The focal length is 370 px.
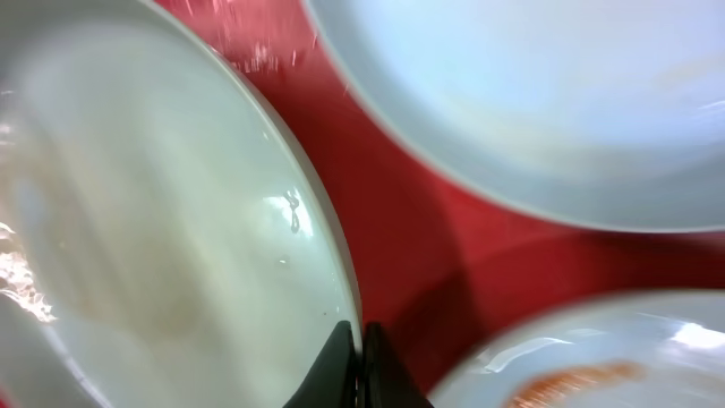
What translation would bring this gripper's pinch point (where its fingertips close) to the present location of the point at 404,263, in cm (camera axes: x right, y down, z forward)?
(1.6, -1.3, 3.5)

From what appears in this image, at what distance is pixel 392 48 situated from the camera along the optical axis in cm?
11.5

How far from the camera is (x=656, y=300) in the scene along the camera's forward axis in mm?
113

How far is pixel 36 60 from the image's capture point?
11.1cm

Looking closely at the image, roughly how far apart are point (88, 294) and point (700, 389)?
0.207 m

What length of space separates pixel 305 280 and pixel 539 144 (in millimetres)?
81

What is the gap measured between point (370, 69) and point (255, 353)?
9.4 centimetres

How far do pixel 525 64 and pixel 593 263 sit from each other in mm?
68

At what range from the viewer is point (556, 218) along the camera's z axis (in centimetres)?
11.3

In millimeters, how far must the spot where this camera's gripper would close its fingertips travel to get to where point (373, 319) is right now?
43

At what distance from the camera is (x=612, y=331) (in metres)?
0.119

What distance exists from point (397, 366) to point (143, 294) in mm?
94

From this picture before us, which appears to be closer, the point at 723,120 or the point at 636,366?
the point at 723,120

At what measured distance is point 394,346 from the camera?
137 mm

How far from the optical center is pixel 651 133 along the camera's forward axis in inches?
4.18

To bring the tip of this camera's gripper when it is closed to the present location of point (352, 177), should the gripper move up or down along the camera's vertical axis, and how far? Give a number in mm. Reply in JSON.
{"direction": "up", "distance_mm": 44}

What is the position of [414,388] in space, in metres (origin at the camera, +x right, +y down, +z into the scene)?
(0.009, 0.031, 0.061)

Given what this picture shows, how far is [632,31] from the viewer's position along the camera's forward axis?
0.334 ft

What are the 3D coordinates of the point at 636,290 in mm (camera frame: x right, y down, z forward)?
(90, 29, 118)

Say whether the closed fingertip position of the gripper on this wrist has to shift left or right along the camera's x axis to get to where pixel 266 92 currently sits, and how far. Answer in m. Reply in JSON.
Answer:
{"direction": "left", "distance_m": 0.032}

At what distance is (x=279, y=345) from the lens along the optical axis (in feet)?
0.340

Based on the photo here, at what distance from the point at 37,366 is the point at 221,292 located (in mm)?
92

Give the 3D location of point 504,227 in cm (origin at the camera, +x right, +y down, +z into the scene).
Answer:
(4.8, 0.8, 12.2)
